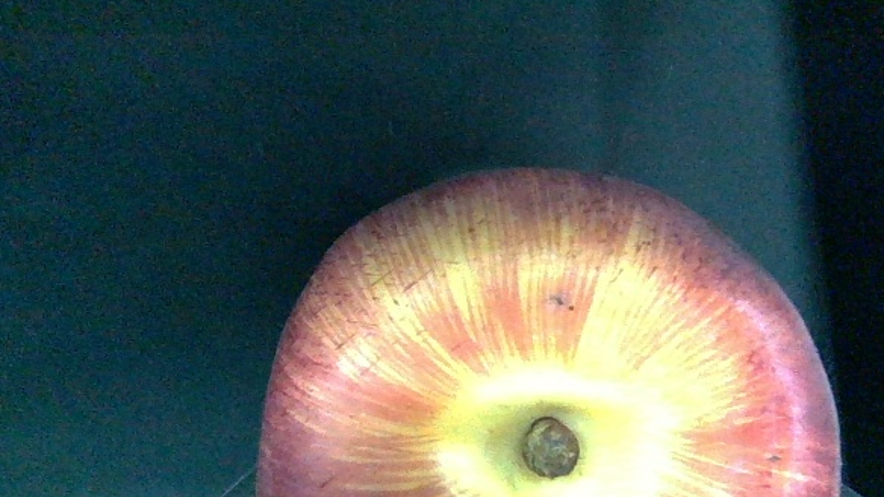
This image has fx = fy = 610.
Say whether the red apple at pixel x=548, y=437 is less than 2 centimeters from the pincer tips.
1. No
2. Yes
1. No
